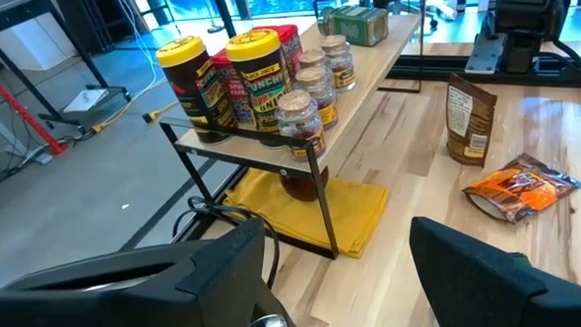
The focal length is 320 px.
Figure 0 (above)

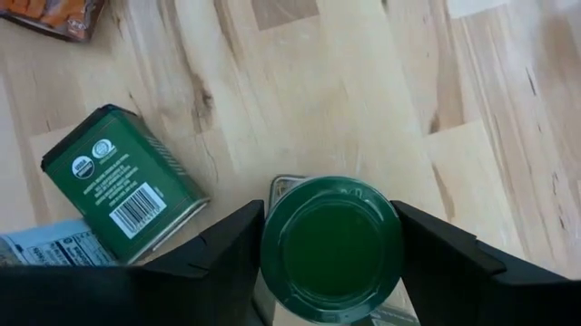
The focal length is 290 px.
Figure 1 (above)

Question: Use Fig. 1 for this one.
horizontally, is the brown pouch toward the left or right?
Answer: left

